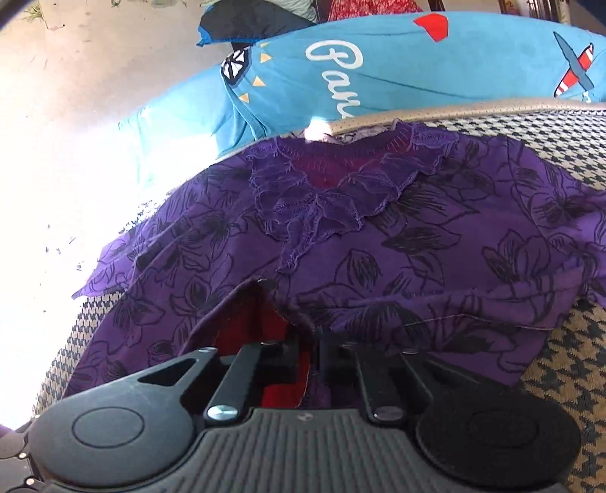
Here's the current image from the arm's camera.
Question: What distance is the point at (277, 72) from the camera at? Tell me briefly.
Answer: About 371 millimeters.

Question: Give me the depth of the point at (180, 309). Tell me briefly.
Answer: About 253 millimeters from the camera.

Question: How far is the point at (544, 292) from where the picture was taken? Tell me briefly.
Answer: Around 131 millimeters.

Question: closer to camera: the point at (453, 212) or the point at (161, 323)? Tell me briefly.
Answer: Going with the point at (453, 212).

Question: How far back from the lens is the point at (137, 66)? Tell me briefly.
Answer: Roughly 851 millimeters.

